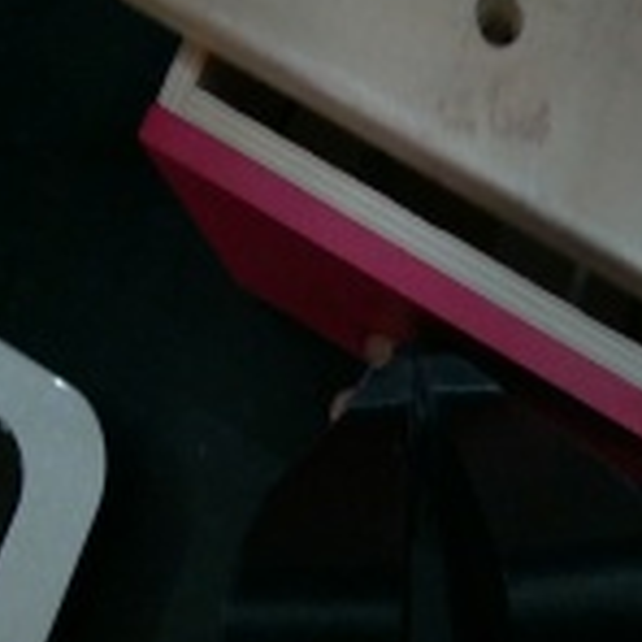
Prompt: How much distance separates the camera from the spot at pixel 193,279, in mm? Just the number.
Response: 199

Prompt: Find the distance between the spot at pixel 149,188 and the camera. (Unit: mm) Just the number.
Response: 205

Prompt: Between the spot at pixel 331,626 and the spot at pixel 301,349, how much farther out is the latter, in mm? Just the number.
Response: 120

